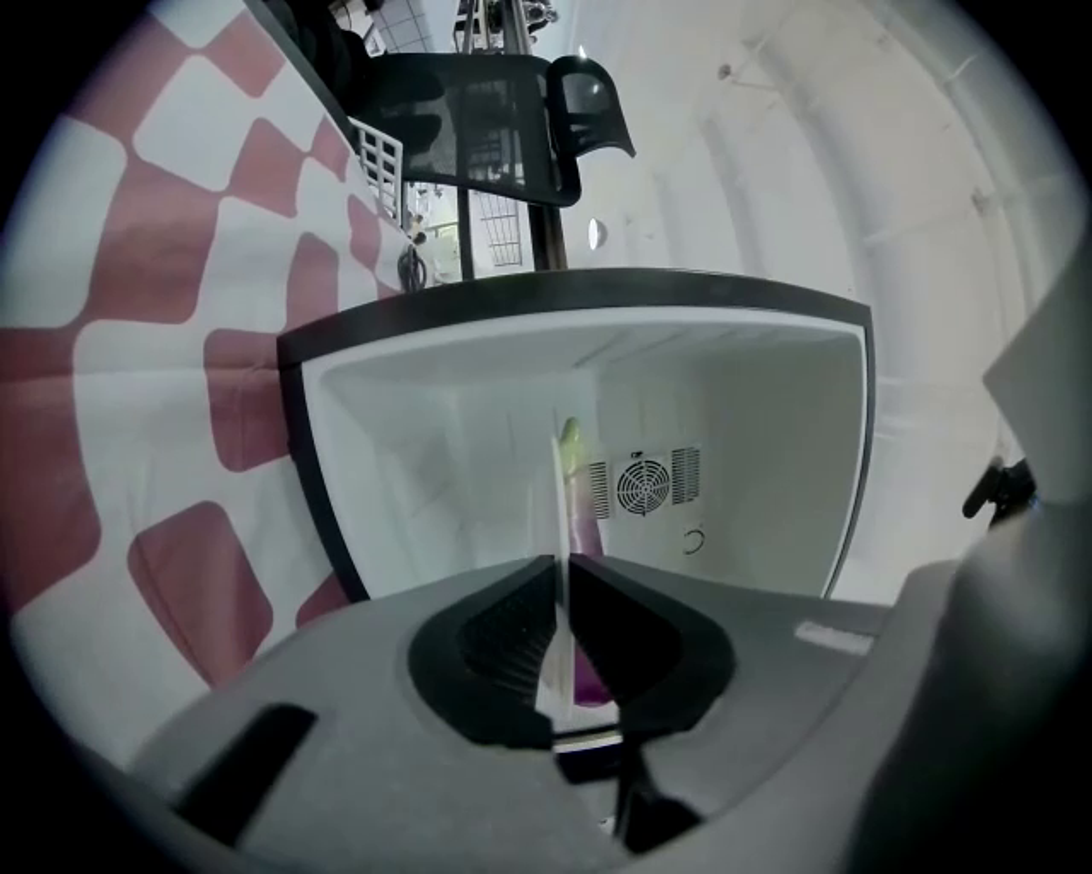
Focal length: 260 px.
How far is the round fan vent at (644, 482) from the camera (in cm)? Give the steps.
Physical size ≈ 8.1 cm
Opposite edges: (631, 510), (655, 461)
Size in the image = √((655 - 631)² + (510 - 461)²) = 55 px
Distance = focal length · physical size / size in the image = 260 · 8.1 / 55 = 38.3 cm
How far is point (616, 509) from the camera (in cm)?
36.4
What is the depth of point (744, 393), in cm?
27.5
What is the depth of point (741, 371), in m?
0.274
